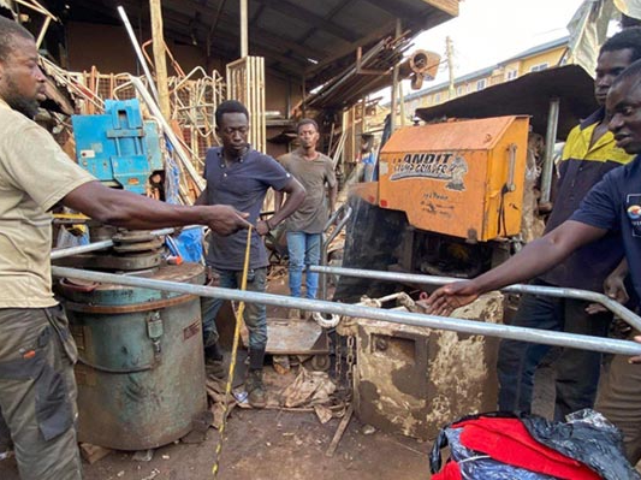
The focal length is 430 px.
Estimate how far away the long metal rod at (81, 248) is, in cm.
259.0
